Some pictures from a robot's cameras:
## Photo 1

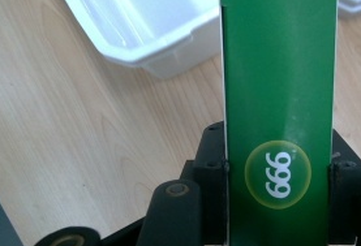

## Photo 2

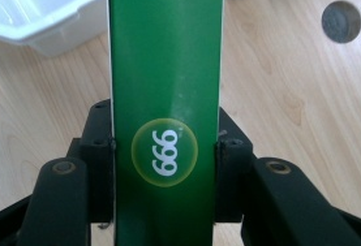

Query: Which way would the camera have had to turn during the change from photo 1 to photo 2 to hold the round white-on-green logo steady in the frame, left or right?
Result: left
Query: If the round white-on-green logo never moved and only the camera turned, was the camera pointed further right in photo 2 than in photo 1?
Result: yes
